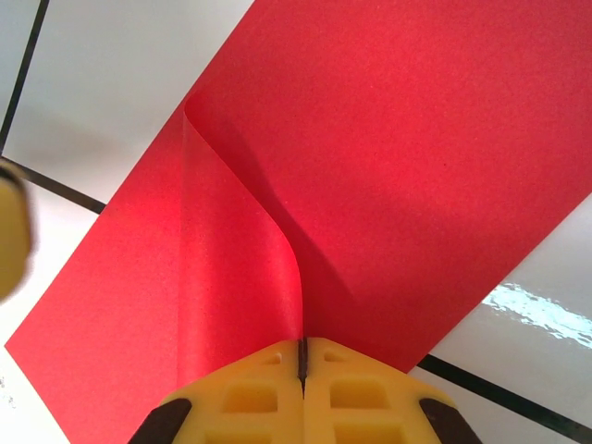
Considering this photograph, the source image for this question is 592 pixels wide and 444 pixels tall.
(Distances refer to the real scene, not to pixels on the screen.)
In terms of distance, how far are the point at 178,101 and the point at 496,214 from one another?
0.090 meters

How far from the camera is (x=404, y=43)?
0.088 metres

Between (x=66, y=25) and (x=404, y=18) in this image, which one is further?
(x=66, y=25)

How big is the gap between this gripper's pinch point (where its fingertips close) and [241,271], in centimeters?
2.8

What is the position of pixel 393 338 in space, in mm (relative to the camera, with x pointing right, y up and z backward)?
(24, -27, -88)

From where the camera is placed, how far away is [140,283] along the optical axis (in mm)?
107

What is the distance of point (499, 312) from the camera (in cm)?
8.2

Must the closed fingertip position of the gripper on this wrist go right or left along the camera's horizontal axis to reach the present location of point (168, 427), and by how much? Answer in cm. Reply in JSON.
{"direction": "left", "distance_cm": 2.2}

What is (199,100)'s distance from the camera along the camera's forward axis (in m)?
0.104

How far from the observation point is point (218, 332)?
0.096m

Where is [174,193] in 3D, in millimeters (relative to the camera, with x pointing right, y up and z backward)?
(-35, 9, -105)

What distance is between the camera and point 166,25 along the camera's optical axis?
10.8cm

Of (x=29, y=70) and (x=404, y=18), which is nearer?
(x=404, y=18)

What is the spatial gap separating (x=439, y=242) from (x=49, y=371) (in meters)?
0.126

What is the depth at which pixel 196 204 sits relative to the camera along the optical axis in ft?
0.326

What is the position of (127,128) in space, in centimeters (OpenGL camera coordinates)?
(-5.1, 3.0, -11.1)

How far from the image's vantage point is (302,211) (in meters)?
0.094

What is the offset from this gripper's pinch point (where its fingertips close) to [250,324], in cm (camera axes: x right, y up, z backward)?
(-1.4, 0.9, -0.1)

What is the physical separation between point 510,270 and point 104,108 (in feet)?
0.399

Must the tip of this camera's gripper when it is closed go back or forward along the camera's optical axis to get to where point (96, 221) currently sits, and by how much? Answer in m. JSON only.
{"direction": "forward", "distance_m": 0.020}

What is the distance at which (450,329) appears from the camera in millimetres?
84

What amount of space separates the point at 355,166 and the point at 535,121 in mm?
41

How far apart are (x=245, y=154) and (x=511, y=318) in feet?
0.249

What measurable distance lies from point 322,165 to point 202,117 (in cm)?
3.8

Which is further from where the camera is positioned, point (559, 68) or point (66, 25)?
point (66, 25)
